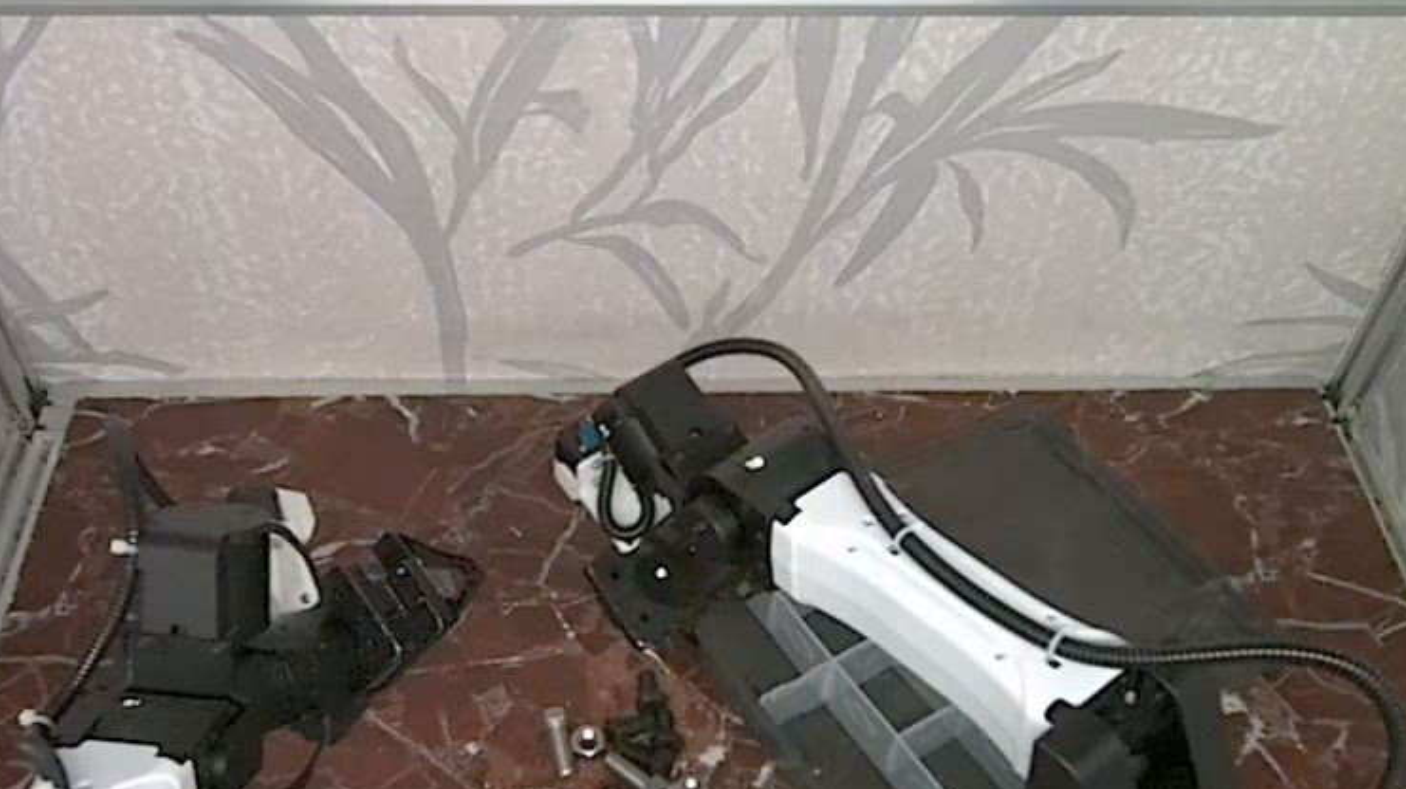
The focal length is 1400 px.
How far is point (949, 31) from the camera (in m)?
1.022
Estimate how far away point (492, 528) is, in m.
1.148
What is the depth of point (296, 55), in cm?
103.4
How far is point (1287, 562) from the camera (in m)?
1.126
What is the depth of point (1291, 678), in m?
1.055
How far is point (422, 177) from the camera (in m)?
1.120
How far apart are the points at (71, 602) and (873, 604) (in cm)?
69.8
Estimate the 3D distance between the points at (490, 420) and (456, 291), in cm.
11.5
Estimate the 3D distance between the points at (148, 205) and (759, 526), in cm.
67.4
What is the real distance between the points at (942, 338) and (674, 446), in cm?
54.3
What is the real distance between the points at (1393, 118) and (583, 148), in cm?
62.8
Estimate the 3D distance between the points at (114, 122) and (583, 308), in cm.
40.4
